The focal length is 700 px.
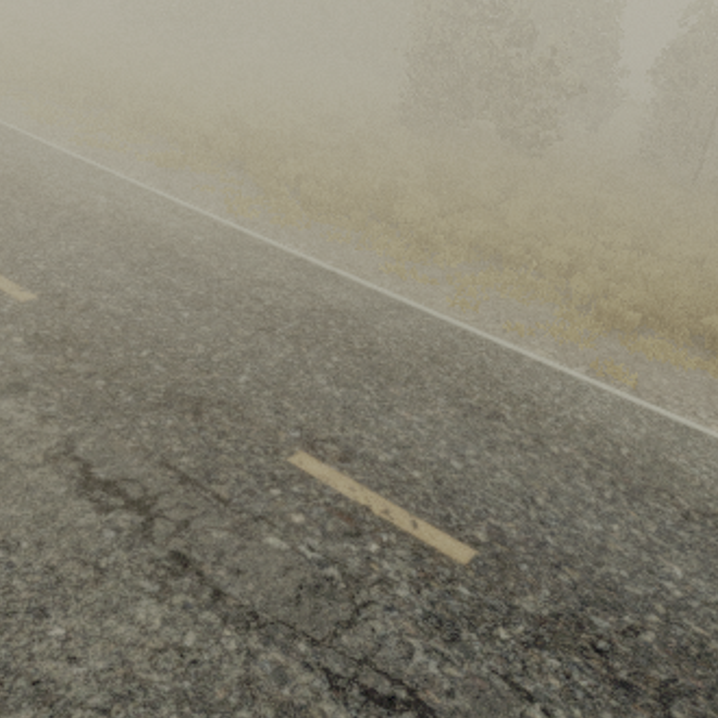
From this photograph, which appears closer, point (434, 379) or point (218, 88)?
point (434, 379)

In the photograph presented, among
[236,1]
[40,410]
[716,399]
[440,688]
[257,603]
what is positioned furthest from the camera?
[236,1]

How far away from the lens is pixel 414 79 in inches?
758

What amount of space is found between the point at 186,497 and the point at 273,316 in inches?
123

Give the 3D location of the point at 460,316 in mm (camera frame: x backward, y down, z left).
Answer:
(-9103, -561, -1371)

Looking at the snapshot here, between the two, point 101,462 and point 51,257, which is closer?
point 101,462

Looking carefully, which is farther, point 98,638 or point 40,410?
point 40,410

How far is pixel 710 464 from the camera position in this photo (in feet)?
20.6

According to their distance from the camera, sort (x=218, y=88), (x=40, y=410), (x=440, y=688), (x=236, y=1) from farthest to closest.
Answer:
(x=236, y=1) > (x=218, y=88) > (x=40, y=410) > (x=440, y=688)

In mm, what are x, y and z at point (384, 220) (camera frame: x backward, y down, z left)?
(-12362, -2434, -503)

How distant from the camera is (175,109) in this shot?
15.0 metres

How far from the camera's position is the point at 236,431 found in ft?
18.9

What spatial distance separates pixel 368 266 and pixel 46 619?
711 centimetres

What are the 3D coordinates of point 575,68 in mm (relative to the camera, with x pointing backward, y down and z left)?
(-23028, -9895, -7428)

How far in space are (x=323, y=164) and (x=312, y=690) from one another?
41.9ft

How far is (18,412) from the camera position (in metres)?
5.69

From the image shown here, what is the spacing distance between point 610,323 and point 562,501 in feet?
16.2

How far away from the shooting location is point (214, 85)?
20.9m

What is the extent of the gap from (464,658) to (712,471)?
355 cm

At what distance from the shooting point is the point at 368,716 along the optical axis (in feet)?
11.9

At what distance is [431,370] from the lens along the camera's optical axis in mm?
7187

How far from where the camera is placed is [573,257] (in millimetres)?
11727

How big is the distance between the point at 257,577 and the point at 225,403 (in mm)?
1998
